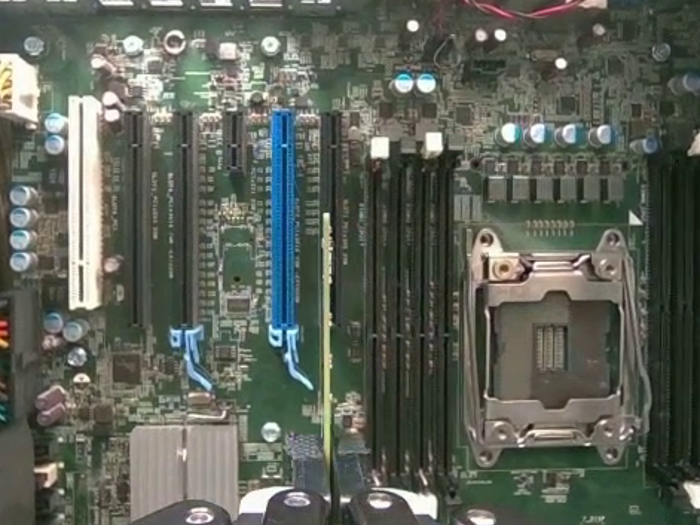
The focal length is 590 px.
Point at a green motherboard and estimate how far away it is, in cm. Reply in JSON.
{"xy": [257, 125], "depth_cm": 25.1}
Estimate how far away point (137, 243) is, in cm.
24.0
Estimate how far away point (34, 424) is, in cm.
24.7
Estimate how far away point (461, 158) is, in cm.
25.3
